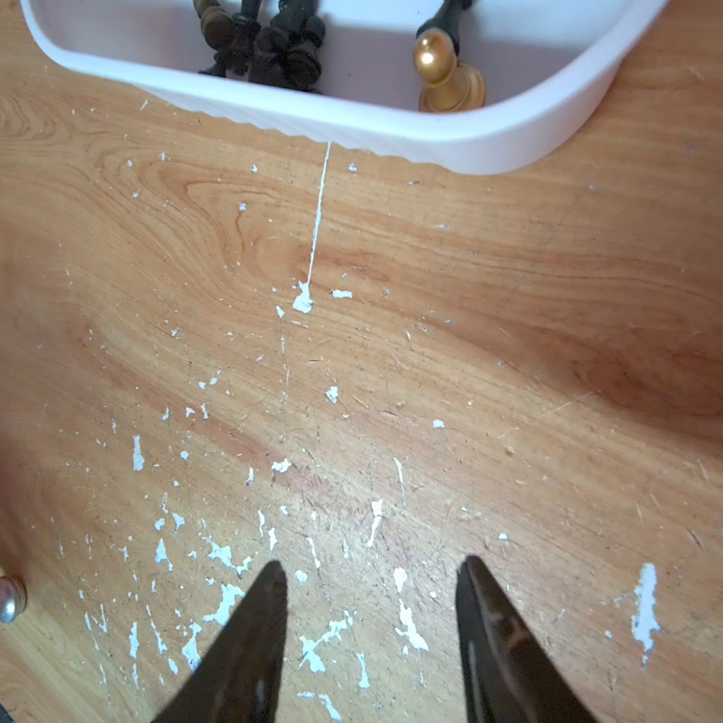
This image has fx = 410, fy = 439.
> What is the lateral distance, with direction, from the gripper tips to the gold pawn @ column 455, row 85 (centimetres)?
Right 2.7 cm.
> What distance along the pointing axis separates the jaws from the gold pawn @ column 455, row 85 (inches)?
4.2 in.
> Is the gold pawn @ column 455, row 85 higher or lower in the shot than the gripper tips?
Higher.
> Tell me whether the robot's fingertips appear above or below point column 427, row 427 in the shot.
Below.
